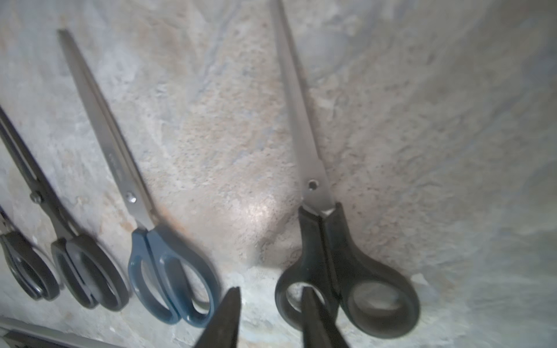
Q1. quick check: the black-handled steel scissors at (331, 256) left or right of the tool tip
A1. right

